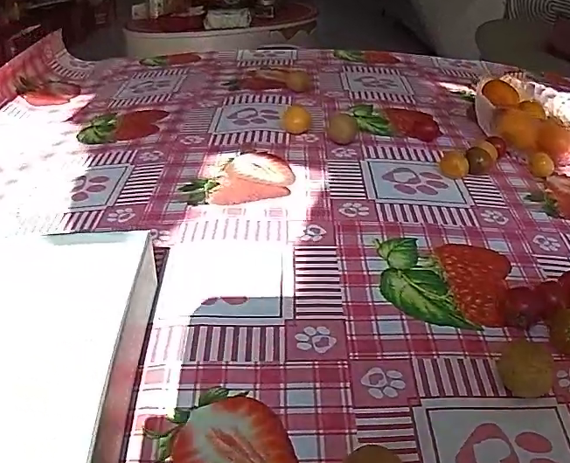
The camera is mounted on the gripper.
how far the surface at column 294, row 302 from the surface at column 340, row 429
~0.083 metres
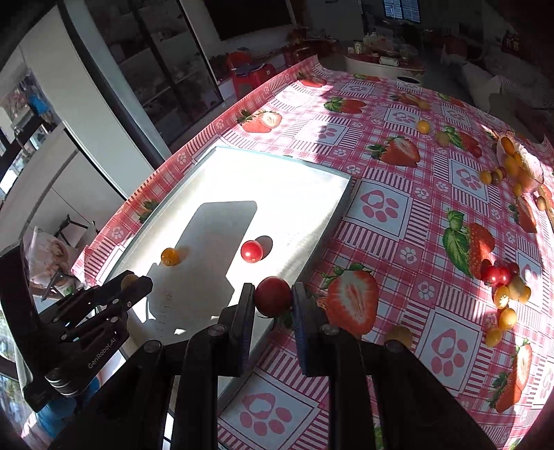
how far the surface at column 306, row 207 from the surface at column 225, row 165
~0.146 metres
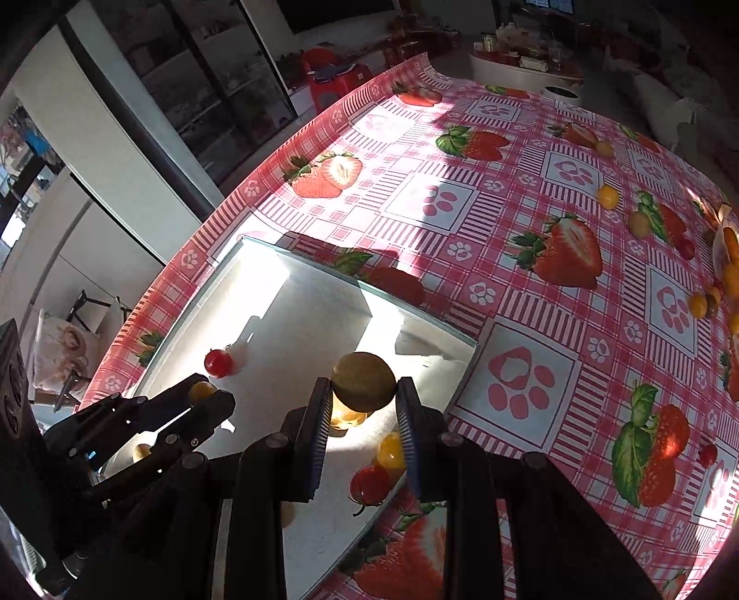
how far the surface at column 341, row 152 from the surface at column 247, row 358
~0.256 metres
